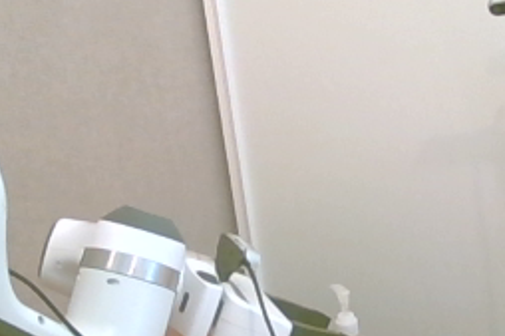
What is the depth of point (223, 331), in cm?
80.1
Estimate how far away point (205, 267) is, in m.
0.843
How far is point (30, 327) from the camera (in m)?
0.644
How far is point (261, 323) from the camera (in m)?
0.801
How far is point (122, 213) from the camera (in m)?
0.745
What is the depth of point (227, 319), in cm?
80.0
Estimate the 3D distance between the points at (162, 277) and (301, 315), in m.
0.271
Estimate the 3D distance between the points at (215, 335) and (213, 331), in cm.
0.6
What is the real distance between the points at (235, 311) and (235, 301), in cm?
1.0
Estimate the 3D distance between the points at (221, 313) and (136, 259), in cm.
12.4
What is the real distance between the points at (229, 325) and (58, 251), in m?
0.186
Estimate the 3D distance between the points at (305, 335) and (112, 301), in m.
0.238
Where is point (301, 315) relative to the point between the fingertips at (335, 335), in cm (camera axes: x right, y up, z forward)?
-4.0, 2.1, 2.5
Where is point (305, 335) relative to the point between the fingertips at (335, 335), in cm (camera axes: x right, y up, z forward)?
-3.7, 1.0, -7.4
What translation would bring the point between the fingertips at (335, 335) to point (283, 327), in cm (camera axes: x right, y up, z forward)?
-6.1, 2.6, -13.0
